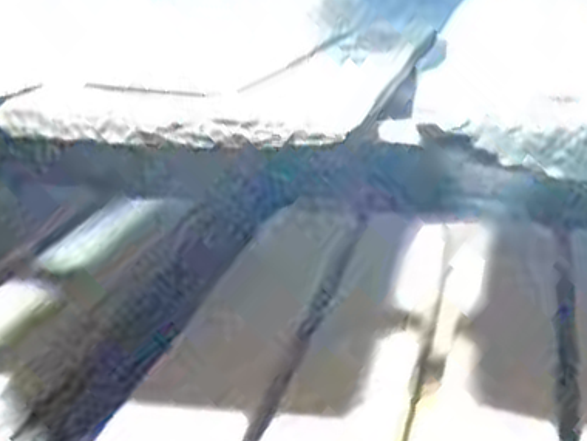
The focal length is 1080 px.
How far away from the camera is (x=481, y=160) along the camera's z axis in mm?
813

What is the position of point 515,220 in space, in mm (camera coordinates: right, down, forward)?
(170, 0, 821)

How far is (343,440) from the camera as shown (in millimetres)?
550

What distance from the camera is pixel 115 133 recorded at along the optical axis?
0.482 metres

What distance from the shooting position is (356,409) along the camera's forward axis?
1.865 feet

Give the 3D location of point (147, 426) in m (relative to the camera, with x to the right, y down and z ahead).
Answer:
(-0.073, 0.103, 0.545)

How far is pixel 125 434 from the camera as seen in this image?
1.781ft

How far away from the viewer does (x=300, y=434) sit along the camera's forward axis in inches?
21.47

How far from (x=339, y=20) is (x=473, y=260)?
0.680 ft

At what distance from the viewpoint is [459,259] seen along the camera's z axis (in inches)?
31.40

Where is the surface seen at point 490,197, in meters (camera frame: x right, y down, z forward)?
(0.151, -0.018, 0.824)

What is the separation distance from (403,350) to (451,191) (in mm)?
223

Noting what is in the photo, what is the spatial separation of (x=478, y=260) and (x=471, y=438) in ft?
0.926

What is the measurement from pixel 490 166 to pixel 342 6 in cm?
16.3

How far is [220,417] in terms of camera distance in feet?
1.820

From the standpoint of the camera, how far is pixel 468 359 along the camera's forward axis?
1.992ft
